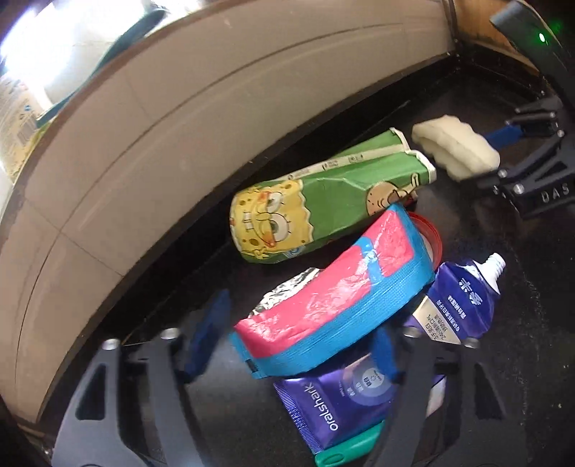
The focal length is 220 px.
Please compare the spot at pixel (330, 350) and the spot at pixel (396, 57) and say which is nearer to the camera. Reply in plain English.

I'd say the spot at pixel (330, 350).

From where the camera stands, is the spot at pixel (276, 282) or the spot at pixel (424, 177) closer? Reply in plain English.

The spot at pixel (424, 177) is closest.

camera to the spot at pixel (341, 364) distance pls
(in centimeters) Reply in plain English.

Maybe 10.1 centimeters.

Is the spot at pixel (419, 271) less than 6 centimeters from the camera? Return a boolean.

false

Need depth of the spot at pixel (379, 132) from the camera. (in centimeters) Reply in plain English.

Depth: 20.9 centimeters.

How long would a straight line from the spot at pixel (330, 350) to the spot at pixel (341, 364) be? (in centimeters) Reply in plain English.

I get 3.1 centimeters.

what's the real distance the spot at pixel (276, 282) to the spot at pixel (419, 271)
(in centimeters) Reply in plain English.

They're about 9.6 centimeters apart.

